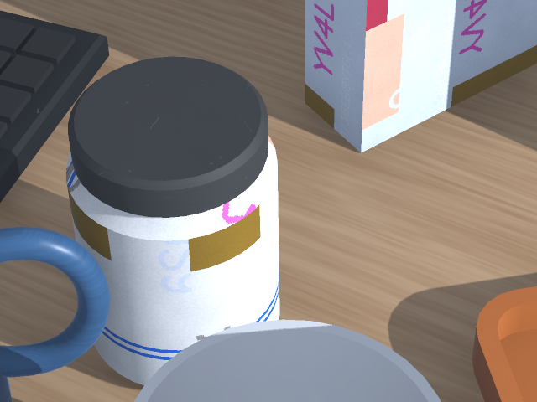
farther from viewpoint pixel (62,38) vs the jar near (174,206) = Pixel (62,38)
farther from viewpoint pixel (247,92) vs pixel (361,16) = Pixel (361,16)
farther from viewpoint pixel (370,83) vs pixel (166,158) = Pixel (370,83)
